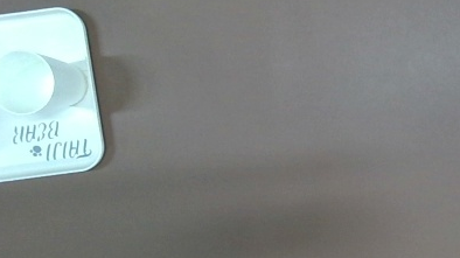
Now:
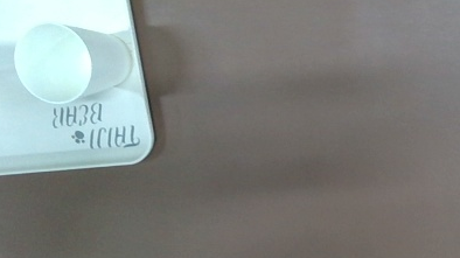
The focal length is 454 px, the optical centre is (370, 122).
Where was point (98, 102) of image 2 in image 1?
[56, 120]
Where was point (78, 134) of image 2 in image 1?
[36, 149]
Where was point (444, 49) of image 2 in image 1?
[340, 68]
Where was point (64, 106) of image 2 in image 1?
[25, 124]
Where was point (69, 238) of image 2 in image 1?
[22, 243]
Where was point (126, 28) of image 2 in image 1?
[83, 58]
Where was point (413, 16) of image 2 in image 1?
[315, 44]
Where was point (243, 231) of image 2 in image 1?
[180, 226]
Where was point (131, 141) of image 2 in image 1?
[83, 153]
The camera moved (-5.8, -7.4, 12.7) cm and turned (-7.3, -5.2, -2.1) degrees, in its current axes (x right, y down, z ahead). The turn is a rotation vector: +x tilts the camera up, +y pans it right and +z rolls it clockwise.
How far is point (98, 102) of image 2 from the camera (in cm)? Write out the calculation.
In image 1: (56, 120)
Lens distortion: small
With the camera's turn undone = (56, 120) rotated by (7.3, 5.2, 2.1) degrees = (112, 53)
Shift in y = 53 − 102 = -49 px
Pixels from centre = 53 − 122 = -69 px
Depth = (focal length × move down − pixels from centre × move ahead) / shift = (454 × (-7.4) − (-69) × 12.7) / (-49) = (-3359.6 − (-876.3)) / (-49) = -2483.3 / (-49) = 50.7 cm
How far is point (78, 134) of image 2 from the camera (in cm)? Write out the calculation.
In image 1: (36, 149)
Lens distortion: small
With the camera's turn undone = (36, 149) rotated by (7.3, 5.2, 2.1) degrees = (95, 80)
Shift in y = 80 − 134 = -54 px
Pixels from centre = 80 − 122 = -42 px
Depth = (focal length × move down − pixels from centre × move ahead) / shift = (454 × (-7.4) − (-42) × 12.7) / (-54) = (-3359.6 − (-533.4)) / (-54) = -2826.2 / (-54) = 52.3 cm
